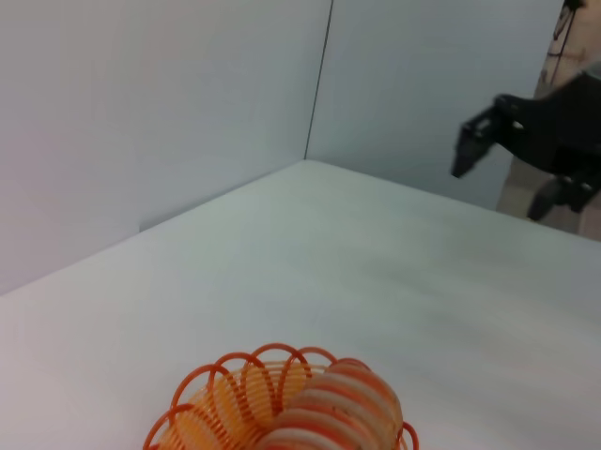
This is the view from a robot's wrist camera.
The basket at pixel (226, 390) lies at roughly 32.6 centimeters from the camera.
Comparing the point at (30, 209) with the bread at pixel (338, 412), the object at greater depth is the point at (30, 209).
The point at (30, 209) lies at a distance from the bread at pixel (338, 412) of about 29.4 centimeters.
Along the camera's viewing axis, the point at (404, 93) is 82.1 centimeters out.
